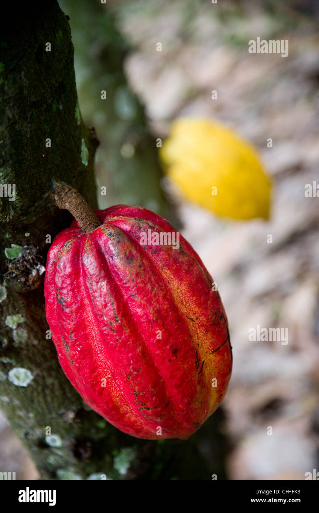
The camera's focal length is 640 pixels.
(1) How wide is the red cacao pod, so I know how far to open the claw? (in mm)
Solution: 103
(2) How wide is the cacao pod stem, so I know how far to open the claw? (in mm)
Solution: 12
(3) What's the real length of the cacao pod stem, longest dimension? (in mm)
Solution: 39
